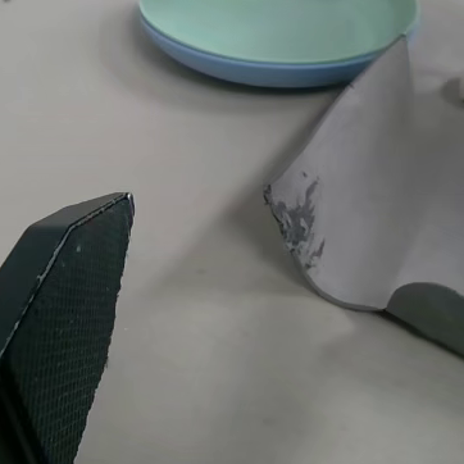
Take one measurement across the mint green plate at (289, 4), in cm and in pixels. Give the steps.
Physical size: about 18.3 cm
Opposite edges: (140, 4), (417, 4)
Apparent size = 417 - 140 = 277 px
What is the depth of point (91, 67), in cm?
31.0
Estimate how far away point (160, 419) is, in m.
0.140
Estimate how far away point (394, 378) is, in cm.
15.4
